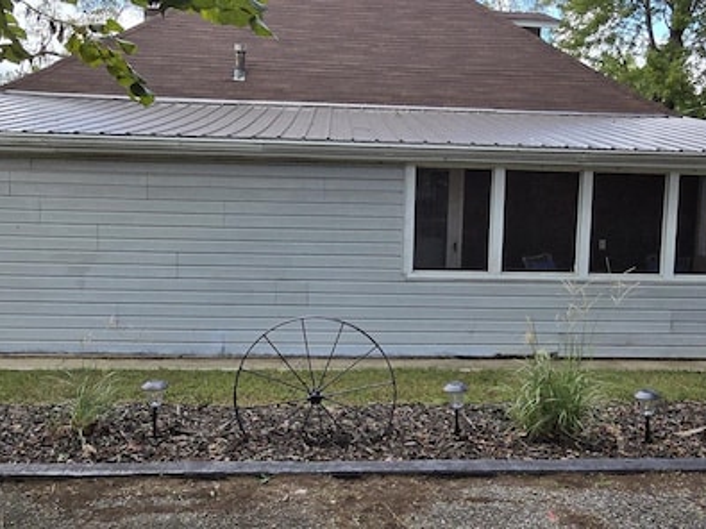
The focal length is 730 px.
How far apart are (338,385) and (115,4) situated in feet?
55.9

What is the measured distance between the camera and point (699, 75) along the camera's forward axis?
19677 mm

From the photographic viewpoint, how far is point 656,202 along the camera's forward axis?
7.37 m

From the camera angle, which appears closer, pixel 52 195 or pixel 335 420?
pixel 335 420

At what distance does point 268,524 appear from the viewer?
11.2 ft

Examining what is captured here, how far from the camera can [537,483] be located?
386 cm

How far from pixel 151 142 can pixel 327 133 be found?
5.62 ft

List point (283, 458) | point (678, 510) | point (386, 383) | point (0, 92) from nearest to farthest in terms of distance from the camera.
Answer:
1. point (678, 510)
2. point (283, 458)
3. point (386, 383)
4. point (0, 92)

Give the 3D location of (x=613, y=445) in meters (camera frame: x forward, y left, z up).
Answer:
(4.33, -1.56, -1.09)

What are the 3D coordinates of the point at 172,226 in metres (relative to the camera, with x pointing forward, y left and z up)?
(7.17, 1.74, 0.37)

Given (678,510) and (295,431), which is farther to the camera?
(295,431)

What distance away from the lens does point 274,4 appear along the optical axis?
11740mm

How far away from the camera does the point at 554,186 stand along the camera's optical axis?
7.32 meters

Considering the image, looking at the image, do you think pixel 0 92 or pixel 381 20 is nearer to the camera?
pixel 0 92

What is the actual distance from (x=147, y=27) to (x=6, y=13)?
9.07 metres

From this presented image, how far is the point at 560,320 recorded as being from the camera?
7377 millimetres

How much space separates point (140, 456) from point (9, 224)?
12.8 feet

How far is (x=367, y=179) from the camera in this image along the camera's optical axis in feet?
23.5

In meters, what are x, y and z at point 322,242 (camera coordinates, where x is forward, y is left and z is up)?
(7.23, 0.29, 0.22)

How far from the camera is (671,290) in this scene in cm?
730

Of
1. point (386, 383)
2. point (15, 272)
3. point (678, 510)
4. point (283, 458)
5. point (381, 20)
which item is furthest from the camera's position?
point (381, 20)

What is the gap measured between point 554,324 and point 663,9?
15.9m

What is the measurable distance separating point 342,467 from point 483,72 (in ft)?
27.2
